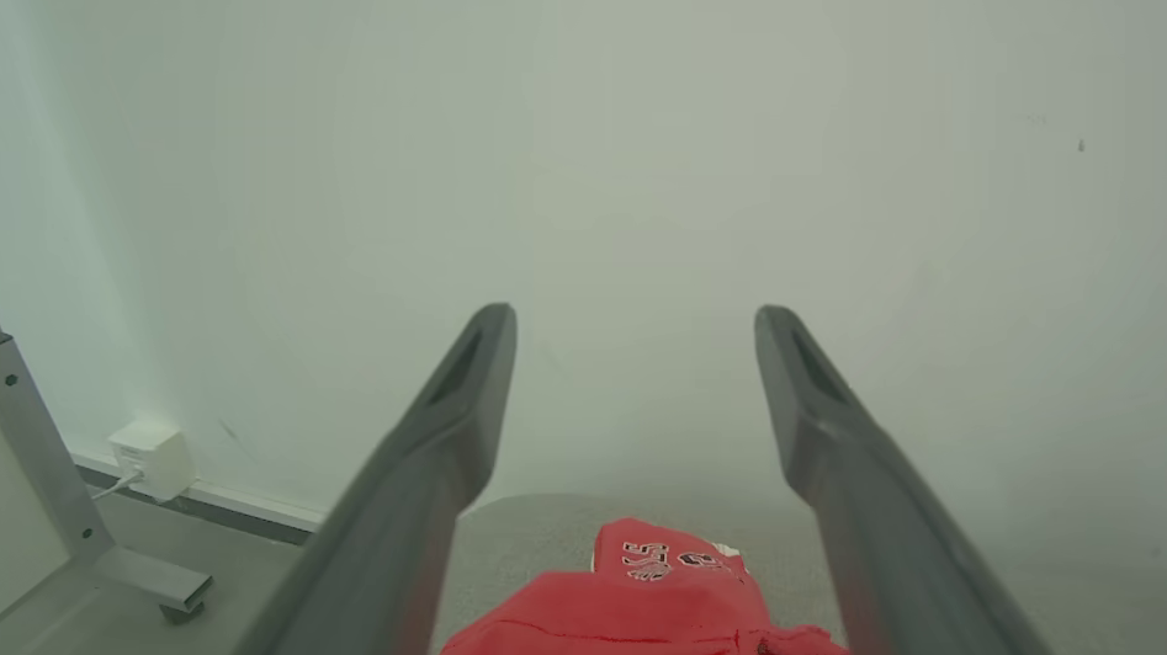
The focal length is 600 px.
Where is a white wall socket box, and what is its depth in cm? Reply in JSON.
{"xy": [150, 458], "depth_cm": 78.5}
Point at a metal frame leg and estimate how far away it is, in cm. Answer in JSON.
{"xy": [46, 463], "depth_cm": 66.7}
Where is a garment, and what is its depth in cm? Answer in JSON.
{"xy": [637, 637], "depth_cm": 20.2}
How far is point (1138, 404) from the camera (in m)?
0.442
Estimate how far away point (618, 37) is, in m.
0.461
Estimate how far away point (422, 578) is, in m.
0.069
